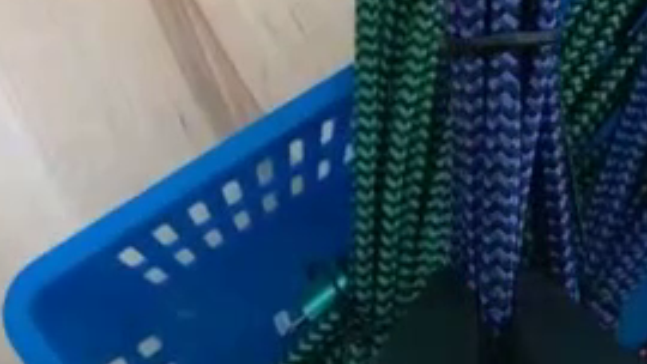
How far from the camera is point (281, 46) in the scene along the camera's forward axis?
0.624ft

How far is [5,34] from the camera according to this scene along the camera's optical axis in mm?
185

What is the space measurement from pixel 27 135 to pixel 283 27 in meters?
0.064

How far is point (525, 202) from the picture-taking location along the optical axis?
10.1cm

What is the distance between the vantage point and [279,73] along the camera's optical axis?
18.9 cm

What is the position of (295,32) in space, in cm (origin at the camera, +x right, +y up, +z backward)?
(-0.6, 3.7, -19.1)

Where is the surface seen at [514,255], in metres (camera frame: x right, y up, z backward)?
(0.023, -0.009, -0.094)

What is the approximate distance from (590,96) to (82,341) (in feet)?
0.307

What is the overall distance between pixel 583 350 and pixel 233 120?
0.406ft

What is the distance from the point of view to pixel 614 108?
0.411 feet

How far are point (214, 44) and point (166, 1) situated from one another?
0.015 metres

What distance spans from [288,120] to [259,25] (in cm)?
6.9

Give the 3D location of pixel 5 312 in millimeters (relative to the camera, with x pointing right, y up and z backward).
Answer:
(-47, -19, -121)

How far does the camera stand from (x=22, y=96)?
0.601 ft

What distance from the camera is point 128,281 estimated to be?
0.140m

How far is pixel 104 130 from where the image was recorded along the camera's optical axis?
18.4cm

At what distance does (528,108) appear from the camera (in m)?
0.094
